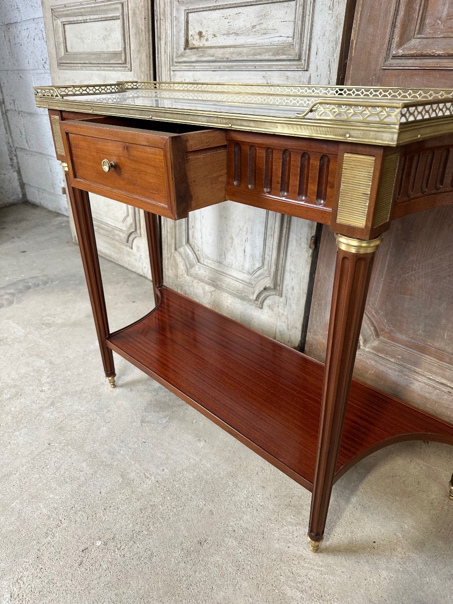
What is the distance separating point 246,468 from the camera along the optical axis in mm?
1175

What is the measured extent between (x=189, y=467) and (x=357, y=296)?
0.75 m

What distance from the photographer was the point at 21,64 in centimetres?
286

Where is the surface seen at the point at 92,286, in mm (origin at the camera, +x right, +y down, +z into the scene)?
(-412, -49, 1301)

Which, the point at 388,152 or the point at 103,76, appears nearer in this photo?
the point at 388,152

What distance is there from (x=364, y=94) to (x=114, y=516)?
3.73 ft

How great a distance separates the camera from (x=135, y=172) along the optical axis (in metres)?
0.83

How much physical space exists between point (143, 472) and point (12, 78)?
305cm

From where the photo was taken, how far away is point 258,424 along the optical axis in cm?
108

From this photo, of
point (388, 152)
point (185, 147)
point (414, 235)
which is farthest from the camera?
point (414, 235)

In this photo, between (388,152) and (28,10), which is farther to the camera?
(28,10)

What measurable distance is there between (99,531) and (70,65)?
2033mm

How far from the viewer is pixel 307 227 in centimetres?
130

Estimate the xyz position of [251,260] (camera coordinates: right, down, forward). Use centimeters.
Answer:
(9, -15, 153)

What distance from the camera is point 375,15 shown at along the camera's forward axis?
3.20 feet

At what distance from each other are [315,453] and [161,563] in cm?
42

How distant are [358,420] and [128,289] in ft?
4.51

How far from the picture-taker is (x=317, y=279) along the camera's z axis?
1.33 m

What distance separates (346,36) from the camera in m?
1.05

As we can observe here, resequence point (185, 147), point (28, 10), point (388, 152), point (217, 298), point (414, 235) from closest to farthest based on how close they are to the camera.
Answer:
1. point (388, 152)
2. point (185, 147)
3. point (414, 235)
4. point (217, 298)
5. point (28, 10)

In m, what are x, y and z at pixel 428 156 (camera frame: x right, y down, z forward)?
(0.32, -0.23, 0.68)

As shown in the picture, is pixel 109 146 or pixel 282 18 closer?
pixel 109 146

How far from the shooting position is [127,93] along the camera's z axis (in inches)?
50.7
